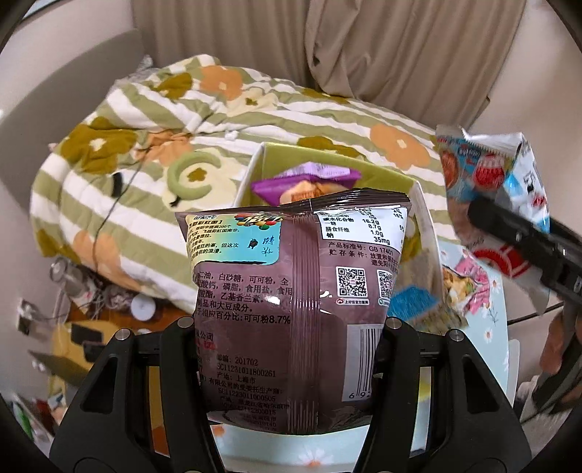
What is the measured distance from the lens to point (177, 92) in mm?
708

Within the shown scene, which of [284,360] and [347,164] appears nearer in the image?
[284,360]

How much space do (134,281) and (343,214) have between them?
0.700 m

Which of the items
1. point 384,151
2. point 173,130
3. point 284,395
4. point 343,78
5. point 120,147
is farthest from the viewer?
point 343,78

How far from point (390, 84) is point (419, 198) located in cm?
113.5

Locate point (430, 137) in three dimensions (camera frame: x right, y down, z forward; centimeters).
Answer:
(77.2, -52.9, 97.7)

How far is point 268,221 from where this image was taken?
8.3cm

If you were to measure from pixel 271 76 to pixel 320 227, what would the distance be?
135.2cm

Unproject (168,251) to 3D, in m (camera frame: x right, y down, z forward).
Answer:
(-0.319, 0.044, 0.526)

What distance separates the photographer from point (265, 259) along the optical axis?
2.94 inches

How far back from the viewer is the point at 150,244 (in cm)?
52.4

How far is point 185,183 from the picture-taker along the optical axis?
622mm

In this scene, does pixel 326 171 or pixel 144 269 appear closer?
pixel 326 171

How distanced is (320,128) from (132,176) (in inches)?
27.95

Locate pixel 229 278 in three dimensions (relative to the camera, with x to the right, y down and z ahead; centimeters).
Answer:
(-2.0, 1.4, 7.3)

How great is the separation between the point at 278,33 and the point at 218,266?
1.304 meters

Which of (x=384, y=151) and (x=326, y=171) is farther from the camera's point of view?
(x=384, y=151)

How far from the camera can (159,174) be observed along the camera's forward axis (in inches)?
24.63

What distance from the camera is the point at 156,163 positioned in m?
0.642

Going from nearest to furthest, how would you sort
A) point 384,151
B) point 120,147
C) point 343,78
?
point 120,147
point 384,151
point 343,78

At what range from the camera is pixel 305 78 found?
1.062 m

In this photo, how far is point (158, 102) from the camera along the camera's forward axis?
0.614 meters

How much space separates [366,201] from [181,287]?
540 mm
